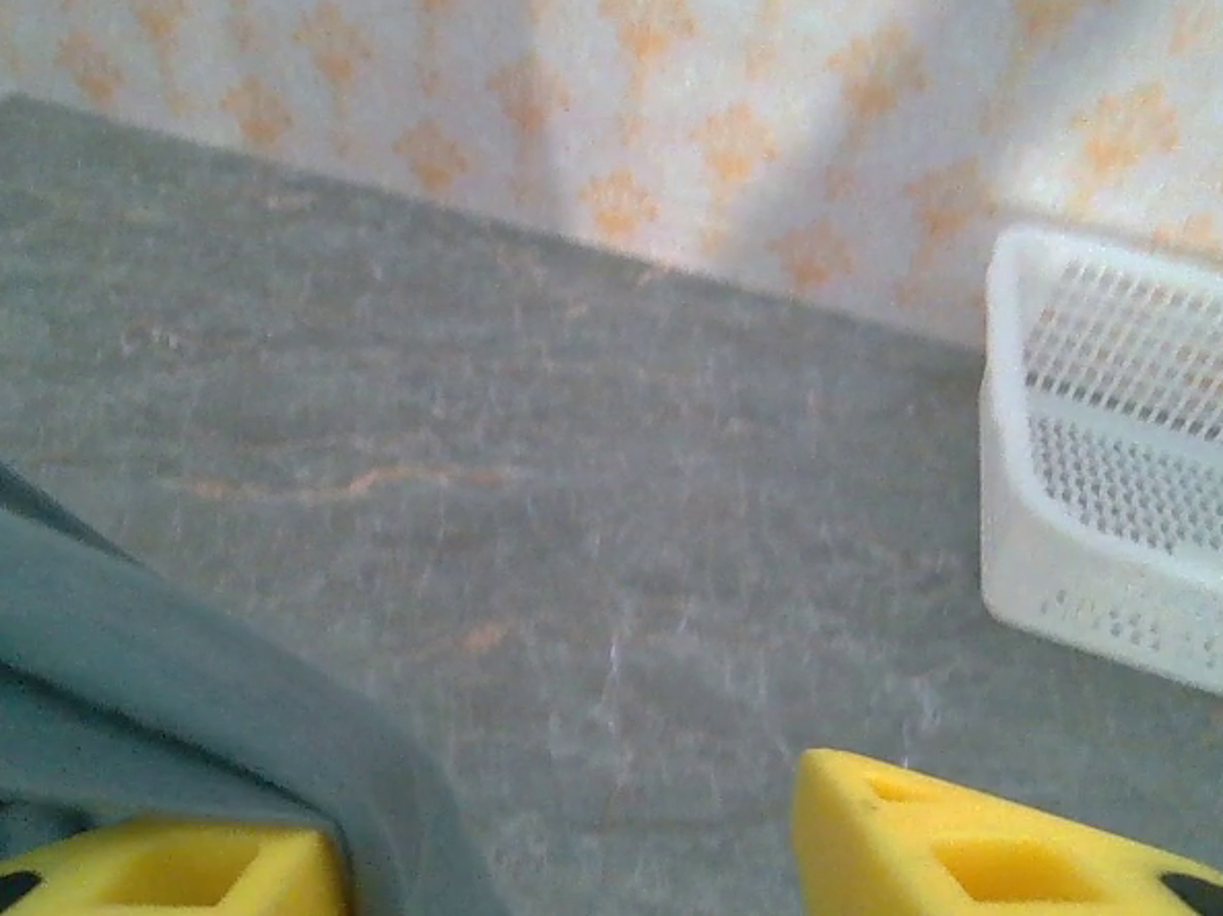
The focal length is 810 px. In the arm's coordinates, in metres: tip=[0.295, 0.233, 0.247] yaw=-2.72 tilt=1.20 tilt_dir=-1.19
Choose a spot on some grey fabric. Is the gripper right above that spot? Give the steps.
Grey fabric: at (87, 688)
Spot straight below the gripper: below the picture
Gap right in the picture ≈ -0.046 m
Gap up in the picture ≈ -0.003 m
Picture right, in the arm's axes = (cos(yaw), sin(yaw)) = (cos(-2.72), sin(-2.72)) = (-0.912, -0.409)
Picture up, in the arm's axes = (-sin(yaw), cos(yaw)) = (0.409, -0.912)
Move = gap right · picture right + gap up · picture up = -0.046 · (-0.912, -0.409) + (-0.003) · (0.409, -0.912) = (0.041, 0.022) m
Goal = tip + move = (0.295, 0.233) + (0.041, 0.022) = (0.336, 0.255) m
Distance to move = √(0.041² + 0.022²) = 0.047 m
Lined up (within 0.02 m)? 0.047 ≥ 0.02, so no
